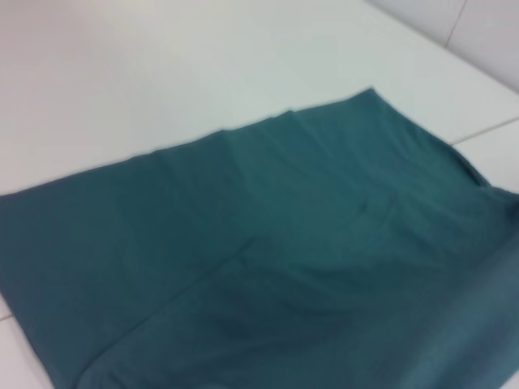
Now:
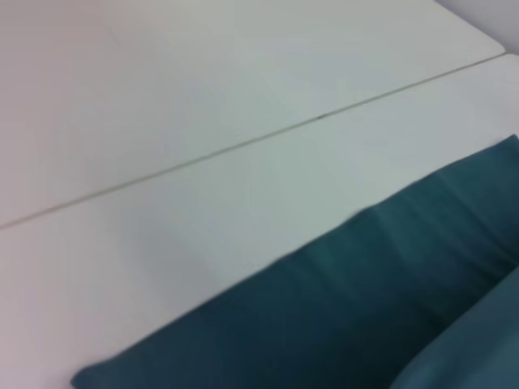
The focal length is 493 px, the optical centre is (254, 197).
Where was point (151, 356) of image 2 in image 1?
out of view
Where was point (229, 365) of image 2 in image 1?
out of view
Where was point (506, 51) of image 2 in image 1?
out of view
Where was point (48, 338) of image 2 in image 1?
out of view
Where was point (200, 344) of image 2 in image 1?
out of view
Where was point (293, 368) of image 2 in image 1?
out of view
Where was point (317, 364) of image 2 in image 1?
out of view
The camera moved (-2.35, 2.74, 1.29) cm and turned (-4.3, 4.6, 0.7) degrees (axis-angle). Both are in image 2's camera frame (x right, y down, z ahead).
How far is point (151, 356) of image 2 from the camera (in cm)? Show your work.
Match in image 1: out of view, so can't triangulate
Estimated depth ≈ 28.5 cm
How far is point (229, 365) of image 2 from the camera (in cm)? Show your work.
Match in image 1: out of view, so can't triangulate
Estimated depth ≈ 29.3 cm
